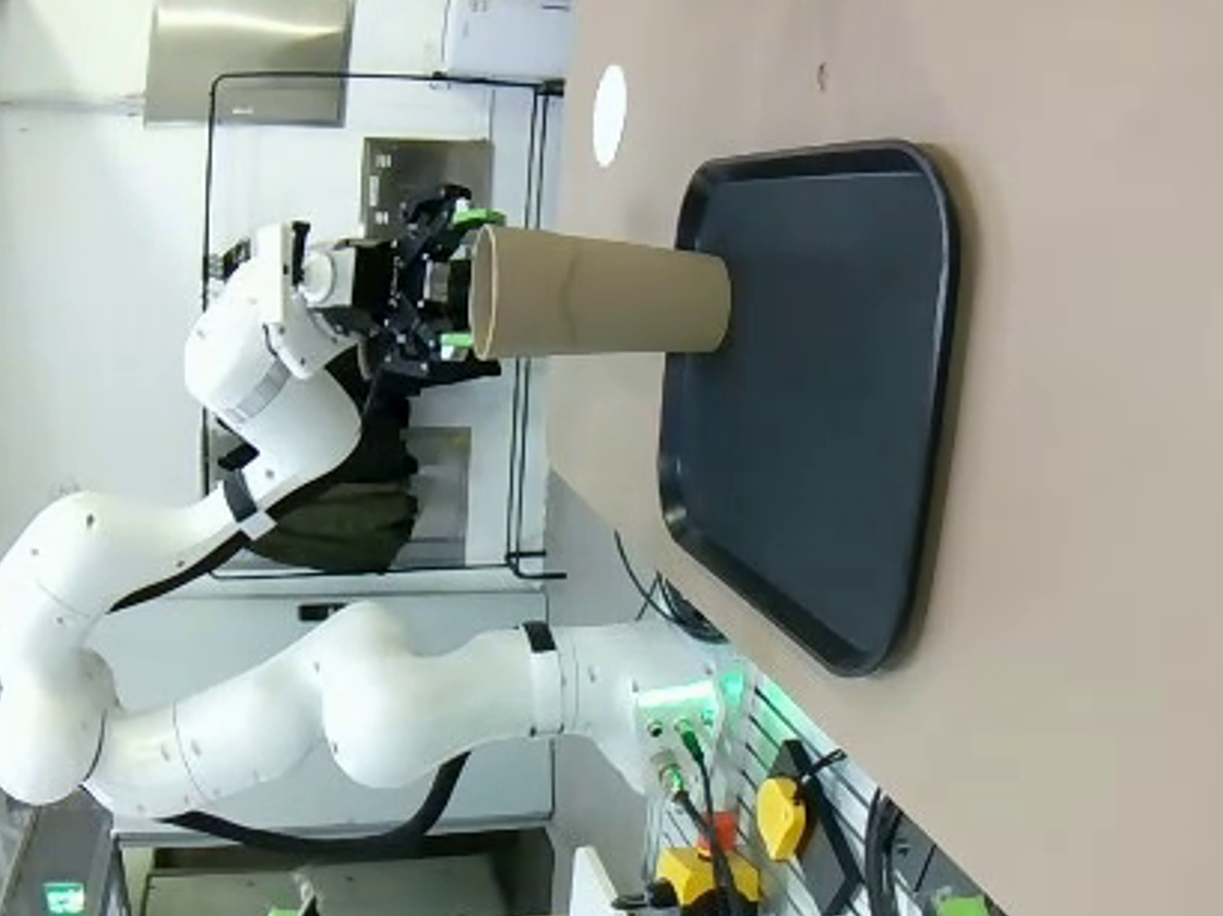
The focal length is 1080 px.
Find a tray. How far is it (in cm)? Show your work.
Position in the image: (800, 434)
Edges: (782, 627), (828, 146)
Span in the image = √((828 − 782)² + (627 − 146)²) = 483 px
Physical span ≈ 26.6 cm
Distance from the camera = focal length × physical span ÷ span in the image = 1080 × 26.6 ÷ 483 = 59.5 cm
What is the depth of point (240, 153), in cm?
385.4
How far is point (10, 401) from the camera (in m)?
3.901
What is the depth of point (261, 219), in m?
3.954
